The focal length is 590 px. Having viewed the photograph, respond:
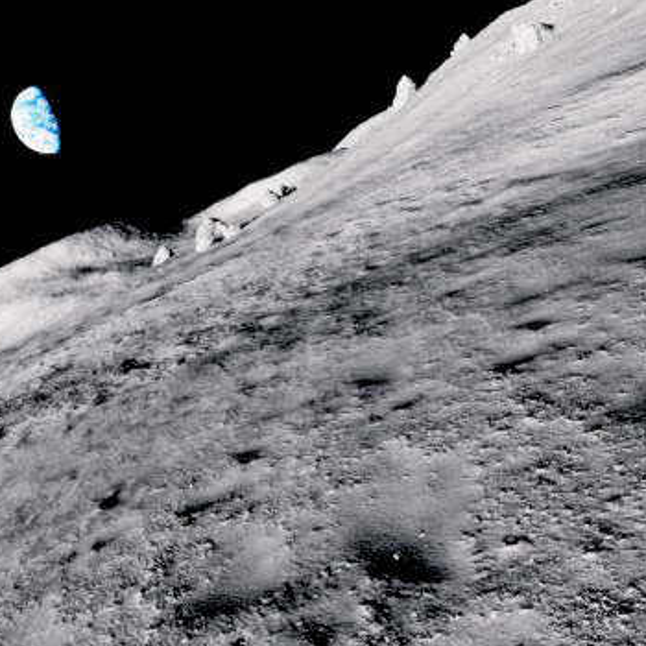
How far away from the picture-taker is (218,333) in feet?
61.4

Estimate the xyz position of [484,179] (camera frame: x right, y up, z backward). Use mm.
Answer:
(5969, 5141, -21387)

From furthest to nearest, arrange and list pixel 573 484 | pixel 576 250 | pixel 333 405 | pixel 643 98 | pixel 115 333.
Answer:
pixel 115 333 > pixel 643 98 > pixel 576 250 > pixel 333 405 > pixel 573 484

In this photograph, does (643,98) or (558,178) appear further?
(643,98)

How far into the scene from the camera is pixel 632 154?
14.5 meters

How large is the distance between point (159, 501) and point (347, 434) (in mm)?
2779

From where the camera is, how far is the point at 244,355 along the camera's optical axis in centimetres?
1400

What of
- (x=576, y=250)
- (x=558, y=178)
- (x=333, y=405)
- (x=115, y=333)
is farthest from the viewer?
(x=115, y=333)

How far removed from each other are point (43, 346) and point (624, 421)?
5650cm

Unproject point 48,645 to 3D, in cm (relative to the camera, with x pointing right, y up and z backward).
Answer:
(-256, -308, -581)

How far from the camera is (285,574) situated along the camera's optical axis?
4.90 m

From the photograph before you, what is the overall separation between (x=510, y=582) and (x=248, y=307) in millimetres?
17812

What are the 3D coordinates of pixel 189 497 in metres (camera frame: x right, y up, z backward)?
(-1.62, -2.21, -7.56)

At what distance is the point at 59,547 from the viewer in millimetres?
8137

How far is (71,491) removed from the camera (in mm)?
10245

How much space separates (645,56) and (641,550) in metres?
30.7

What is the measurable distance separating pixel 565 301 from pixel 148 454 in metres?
7.06

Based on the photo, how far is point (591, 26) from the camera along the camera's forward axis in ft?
142

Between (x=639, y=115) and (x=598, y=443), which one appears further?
(x=639, y=115)

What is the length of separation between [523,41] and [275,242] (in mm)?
30489

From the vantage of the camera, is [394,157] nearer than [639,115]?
No

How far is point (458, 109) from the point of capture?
163 feet

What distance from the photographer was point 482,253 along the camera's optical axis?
12.3 m
